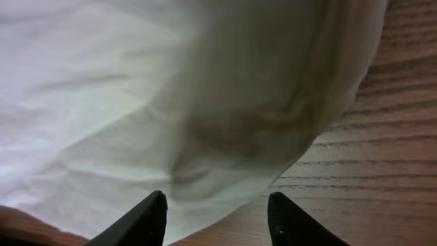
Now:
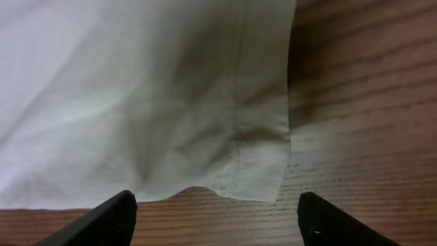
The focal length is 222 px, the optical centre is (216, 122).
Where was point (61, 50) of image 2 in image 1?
[130, 100]
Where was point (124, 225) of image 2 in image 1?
on the gripper
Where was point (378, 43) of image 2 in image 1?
out of view
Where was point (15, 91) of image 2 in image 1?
[80, 124]
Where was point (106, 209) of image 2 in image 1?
on the gripper
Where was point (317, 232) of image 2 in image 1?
on the gripper
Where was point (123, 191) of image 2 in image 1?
on the gripper
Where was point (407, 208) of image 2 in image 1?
out of view
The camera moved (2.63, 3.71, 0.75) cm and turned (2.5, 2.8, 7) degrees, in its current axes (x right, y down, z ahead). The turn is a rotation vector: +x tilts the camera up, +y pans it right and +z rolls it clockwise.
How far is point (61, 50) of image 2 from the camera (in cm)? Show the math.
In image 1: (130, 100)
Lens distortion: small
Without the rotation = (130, 100) rotated by (-2.5, -2.8, -7) degrees = (116, 121)
Shift in y = 121 − 50 = 71 px
Pixels from centre = 121 − 122 = -1 px
Depth = (focal length × move down − pixels from centre × move ahead) ÷ shift = (222 × 3.71 − (-1) × 0.75) ÷ 71 = (823.62 − (-0.75)) ÷ 71 = 824.37 ÷ 71 = 11.6 cm
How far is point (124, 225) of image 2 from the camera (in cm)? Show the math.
In image 1: it moves with the camera, so can't triangulate
Depth by eye ≈ 8.4 cm
